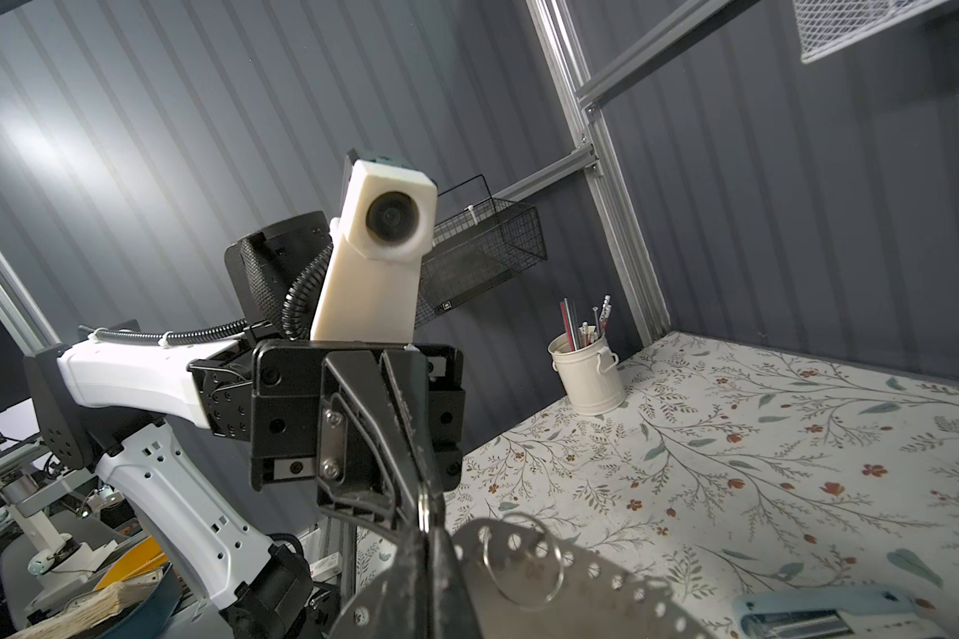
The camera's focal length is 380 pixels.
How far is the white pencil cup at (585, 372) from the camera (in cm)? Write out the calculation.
True size ≈ 9.6 cm
Edges: (563, 384), (617, 356)
Size in the image = √((617 - 563)² + (384 - 356)²) = 61 px
Depth = focal length · true size / size in the image = 380 · 9.6 / 61 = 59.8 cm
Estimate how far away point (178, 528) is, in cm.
39.8
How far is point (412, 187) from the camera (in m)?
0.145
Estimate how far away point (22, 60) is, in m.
0.576
